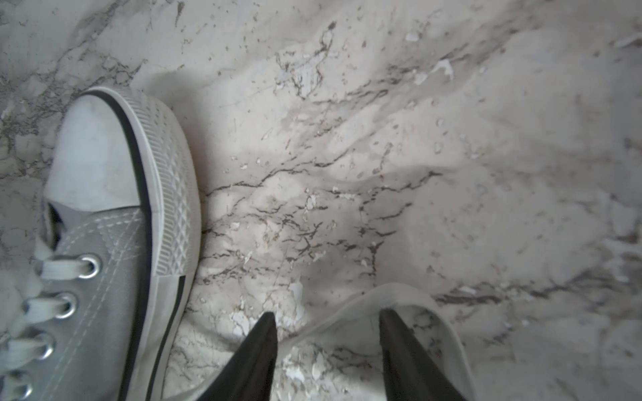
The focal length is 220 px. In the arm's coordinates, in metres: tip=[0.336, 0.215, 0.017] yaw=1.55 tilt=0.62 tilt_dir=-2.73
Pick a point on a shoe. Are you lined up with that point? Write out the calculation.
Shoe: pixel (104, 243)
Where the gripper would land, going straight down: (330, 316)
Error right in the image ≈ -0.090 m
Error up in the image ≈ 0.032 m
Image right, in the arm's axes = (cos(yaw), sin(yaw)) = (cos(1.55), sin(1.55)) = (0.021, 1.000)
Image up, in the arm's axes = (-sin(yaw), cos(yaw)) = (-1.000, 0.021)
Move = error right × image right + error up × image up = -0.090 × (0.021, 1.000) + 0.032 × (-1.000, 0.021) = (-0.034, -0.089) m
Goal = tip + move = (0.336, 0.215) + (-0.034, -0.089) = (0.302, 0.126) m
Length of the move = √((-0.034)² + (-0.089)²) = 0.095 m
Lined up (within 0.02 m)? 0.095 ≥ 0.02, so no
